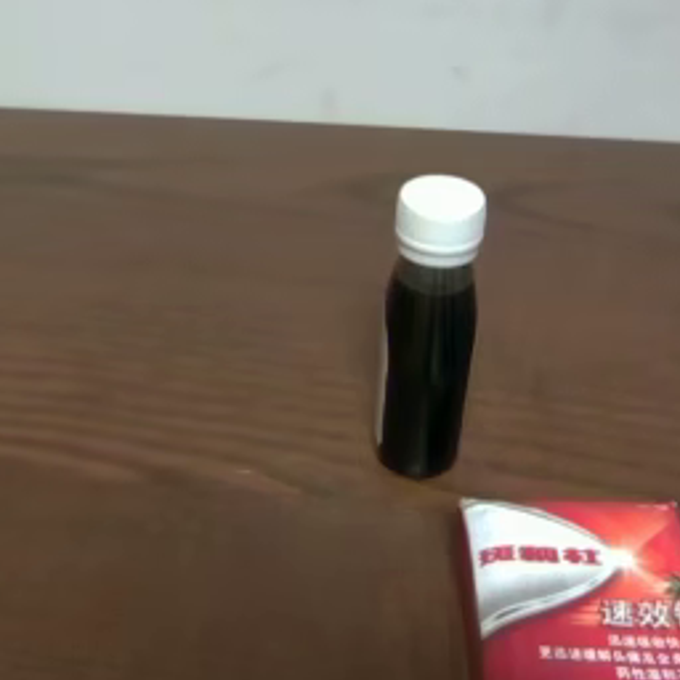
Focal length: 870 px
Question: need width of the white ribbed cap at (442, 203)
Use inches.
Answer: 1.1 in

